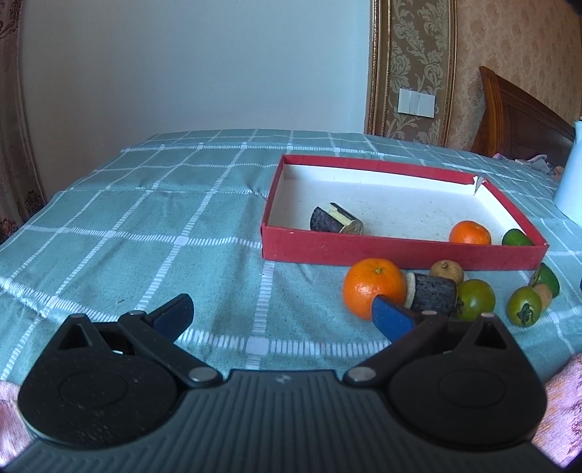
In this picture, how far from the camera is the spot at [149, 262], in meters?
0.219 meters
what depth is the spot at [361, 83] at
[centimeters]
77.8 centimeters
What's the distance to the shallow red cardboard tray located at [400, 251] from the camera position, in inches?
8.0 inches
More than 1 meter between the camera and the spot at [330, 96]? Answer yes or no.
no
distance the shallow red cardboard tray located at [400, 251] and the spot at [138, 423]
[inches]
8.1 inches
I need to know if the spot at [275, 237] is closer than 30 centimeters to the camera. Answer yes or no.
yes
